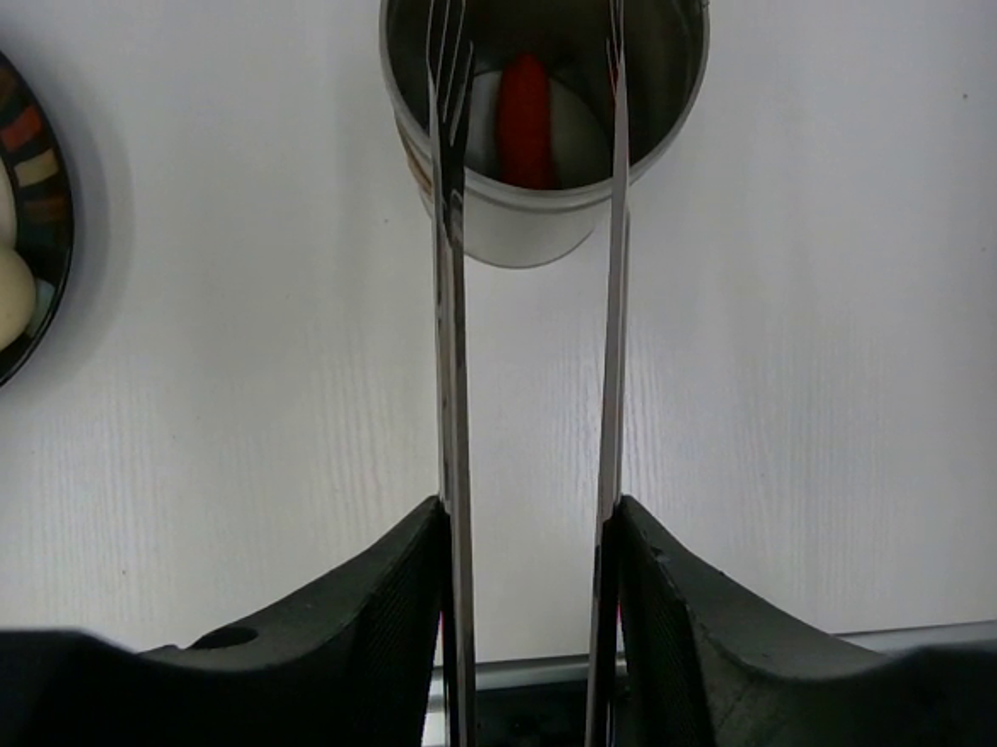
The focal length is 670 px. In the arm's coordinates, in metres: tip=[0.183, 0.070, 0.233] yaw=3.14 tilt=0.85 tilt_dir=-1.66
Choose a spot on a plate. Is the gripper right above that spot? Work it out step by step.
Plate: at (36, 190)
Where the gripper would land: (492, 438)
Error right in the image ≈ -0.222 m
Error up in the image ≈ 0.122 m
Image right, in the arm's axes = (cos(yaw), sin(yaw)) = (cos(3.14), sin(3.14)) = (-1.000, 0.002)
Image up, in the arm's axes = (-sin(yaw), cos(yaw)) = (-0.002, -1.000)
Move = error right × image right + error up × image up = -0.222 × (-1.000, 0.002) + 0.122 × (-0.002, -1.000) = (0.222, -0.122) m
New position = tip + move = (0.183, 0.070) + (0.222, -0.122) = (0.405, -0.052) m
Length of the move = √(0.222² + (-0.122)²) = 0.253 m
Lined up (within 0.02 m)? 0.253 ≥ 0.02, so no
